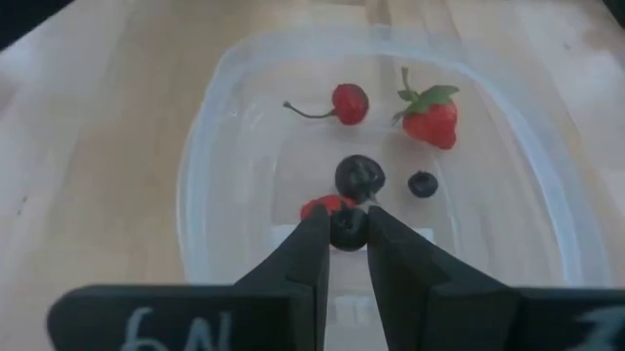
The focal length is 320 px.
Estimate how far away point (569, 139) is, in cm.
21.1
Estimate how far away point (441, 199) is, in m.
0.181
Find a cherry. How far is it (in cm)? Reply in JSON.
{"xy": [349, 101], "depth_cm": 19.3}
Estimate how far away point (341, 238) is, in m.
0.100
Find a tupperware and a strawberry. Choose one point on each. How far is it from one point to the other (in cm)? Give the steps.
Tupperware: pixel (234, 145), depth: about 18.8 cm
Strawberry: pixel (431, 115), depth: about 18.8 cm
Gap in the image plane: about 11.8 cm
Depth gap = 18.8 - 18.8 = 0.0 cm
Distance = sqrt(gap in the image plane^2 + depth gap^2) = sqrt(11.8^2 + 0.0^2) = 11.8 cm
